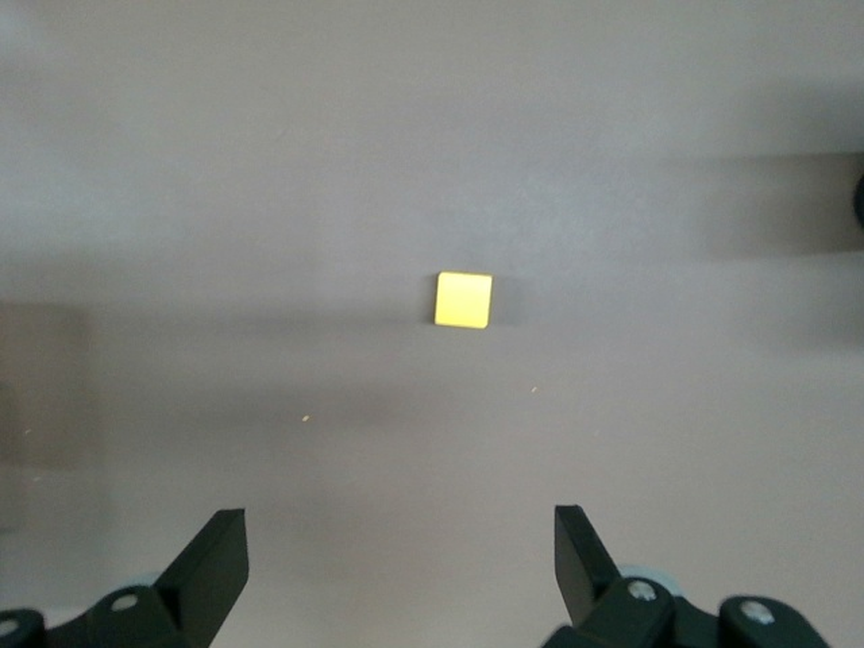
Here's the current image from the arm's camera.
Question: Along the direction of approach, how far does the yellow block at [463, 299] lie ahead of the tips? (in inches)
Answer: 13.5

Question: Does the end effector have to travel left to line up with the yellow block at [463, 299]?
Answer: no

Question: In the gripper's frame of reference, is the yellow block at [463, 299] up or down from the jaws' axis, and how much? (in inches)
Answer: 1.8 up

